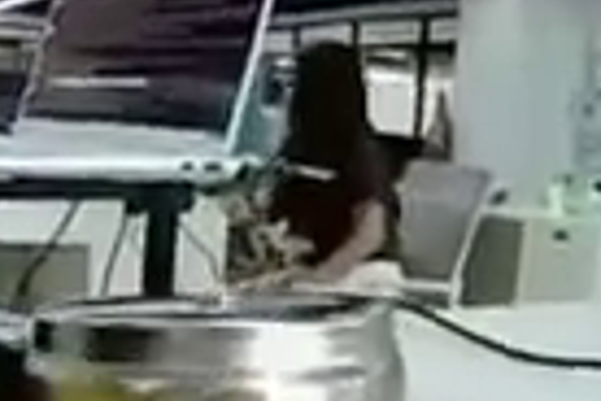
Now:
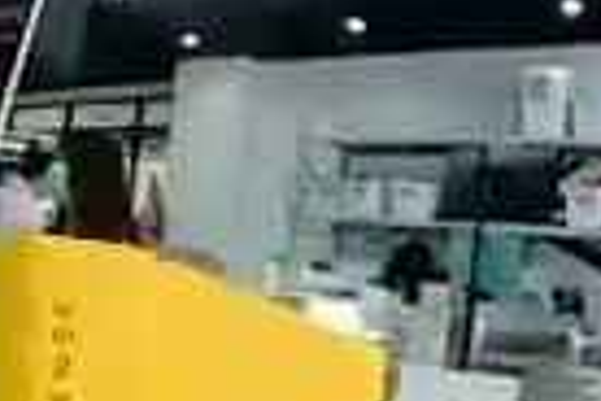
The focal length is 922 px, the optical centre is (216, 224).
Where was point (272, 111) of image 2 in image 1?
[556, 26]
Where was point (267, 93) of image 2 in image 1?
[551, 9]
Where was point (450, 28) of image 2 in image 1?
out of view
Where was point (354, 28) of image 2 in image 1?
out of view
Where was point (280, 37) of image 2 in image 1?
out of view
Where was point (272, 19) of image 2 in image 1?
out of view
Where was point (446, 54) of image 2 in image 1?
out of view
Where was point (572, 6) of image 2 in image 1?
out of view
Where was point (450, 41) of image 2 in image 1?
out of view
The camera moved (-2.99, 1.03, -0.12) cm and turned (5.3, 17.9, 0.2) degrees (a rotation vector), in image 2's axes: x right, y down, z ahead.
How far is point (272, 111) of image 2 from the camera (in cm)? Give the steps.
Match in image 1: (556, 26)
Lens distortion: too large to triangulate
Depth by eye ≈ 613.3 cm
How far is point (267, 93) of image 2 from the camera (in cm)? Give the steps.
Match in image 1: (551, 9)
Lens distortion: too large to triangulate
Depth by eye ≈ 616.1 cm
